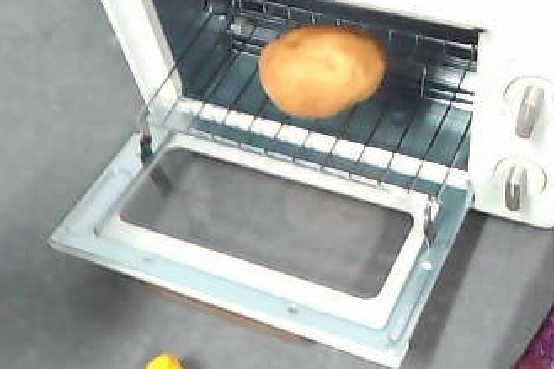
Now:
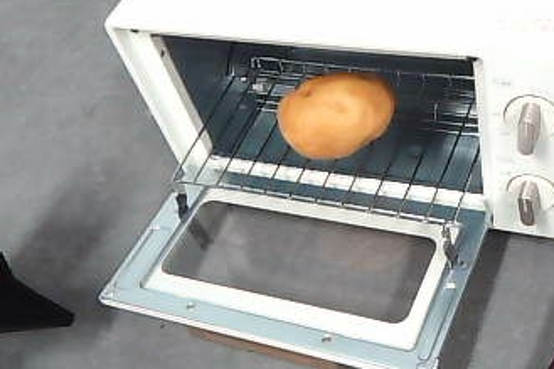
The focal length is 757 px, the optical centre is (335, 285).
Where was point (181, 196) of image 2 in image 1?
[145, 138]
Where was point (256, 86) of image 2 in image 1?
[234, 27]
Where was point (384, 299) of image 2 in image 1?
[354, 271]
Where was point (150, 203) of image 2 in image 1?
[108, 140]
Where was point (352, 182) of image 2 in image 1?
[333, 144]
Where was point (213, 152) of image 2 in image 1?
[183, 94]
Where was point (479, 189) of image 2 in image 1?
[464, 166]
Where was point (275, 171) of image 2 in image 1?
[251, 122]
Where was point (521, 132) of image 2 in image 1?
[521, 114]
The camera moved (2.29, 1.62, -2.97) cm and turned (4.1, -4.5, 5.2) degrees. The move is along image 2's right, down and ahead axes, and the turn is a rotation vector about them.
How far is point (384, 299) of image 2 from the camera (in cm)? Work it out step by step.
Match in image 1: (354, 271)
Lens distortion: small
Without the rotation = (354, 271) rotated by (-4.1, 4.5, -5.2) degrees = (415, 321)
Disparity in x = 415 - 384 = 31 px
Pixels from centre = 415 - 335 = 80 px
Depth = (focal length * move right - pixels from centre * move ahead) / disparity = (757 * 2.29 - 80 * (-2.97)) / 31 = (1733.53 - (-237.6)) / 31 = 1971.13 / 31 = 63.6 cm
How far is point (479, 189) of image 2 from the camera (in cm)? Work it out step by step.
Match in image 1: (464, 166)
Lens distortion: small
Without the rotation = (464, 166) rotated by (-4.1, 4.5, -5.2) degrees = (516, 206)
Disparity in x = 516 - 479 = 37 px
Pixels from centre = 516 - 335 = 181 px
Depth = (focal length * move right - pixels from centre * move ahead) / disparity = (757 * 2.29 - 181 * (-2.97)) / 37 = (1733.53 - (-537.57)) / 37 = 2271.1 / 37 = 61.4 cm
